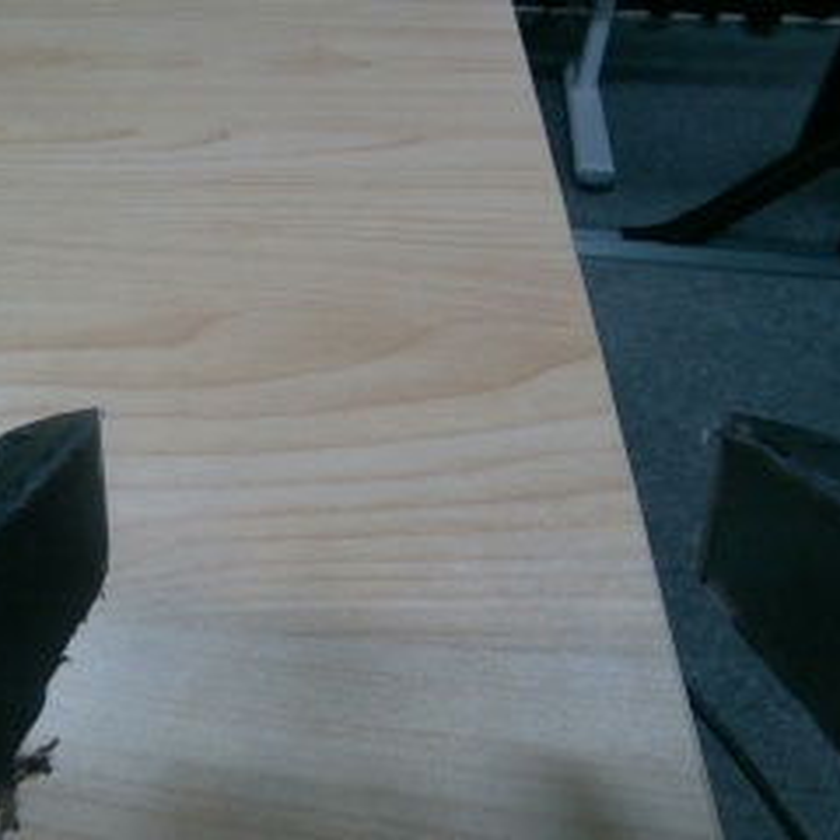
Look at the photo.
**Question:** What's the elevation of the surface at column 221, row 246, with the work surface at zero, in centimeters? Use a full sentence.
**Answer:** Measured up from the work surface, the surface at column 221, row 246 is at 0.0 cm.

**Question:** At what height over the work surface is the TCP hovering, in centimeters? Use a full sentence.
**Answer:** The fingertips are 3.6 cm off the work surface.

